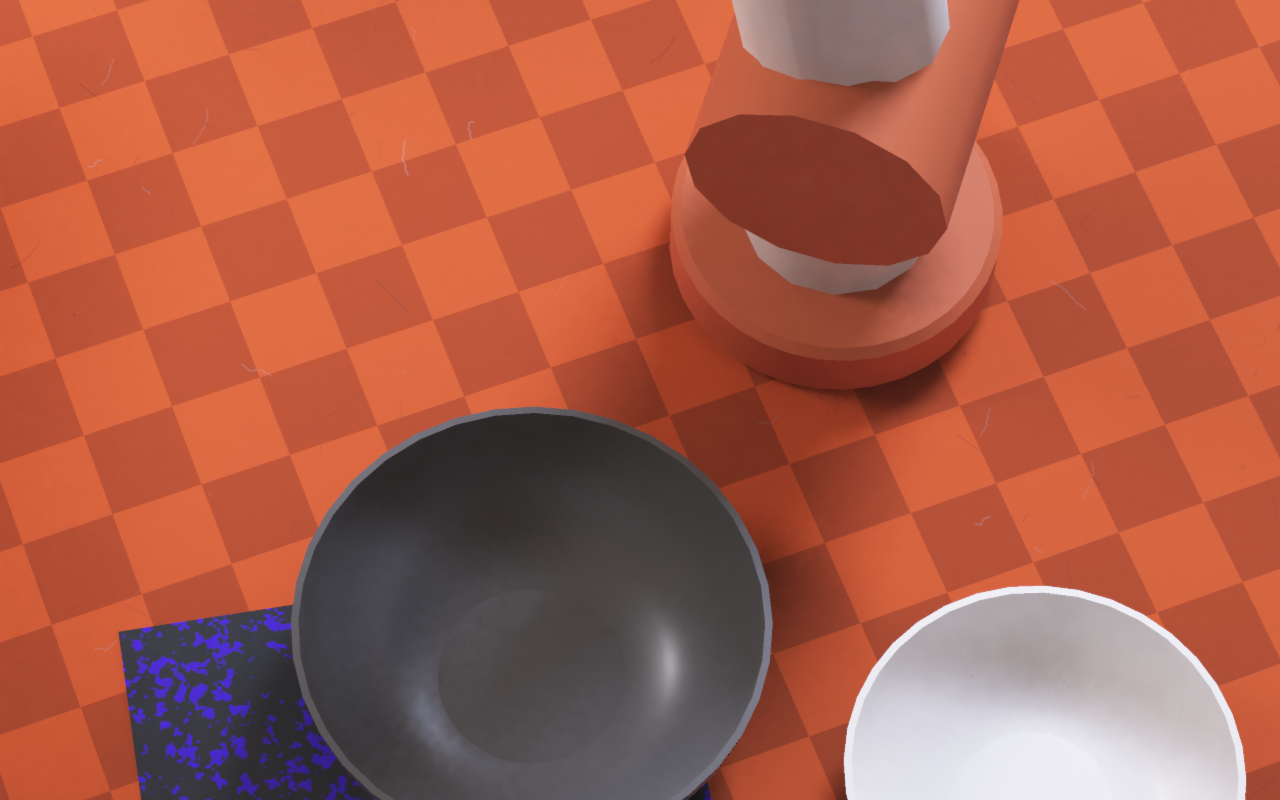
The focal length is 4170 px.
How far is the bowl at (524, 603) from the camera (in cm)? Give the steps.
Actual size ≈ 19.2 cm
Opposite edges: (293, 603), (769, 603)
Apparent size = 769 - 293 = 476 px
Distance from the camera = focal length · actual size / apparent size = 4170 · 19.2 / 476 = 168.2 cm
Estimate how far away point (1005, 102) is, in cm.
186.4
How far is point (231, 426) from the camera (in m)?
1.78
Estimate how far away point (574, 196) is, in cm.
183.8
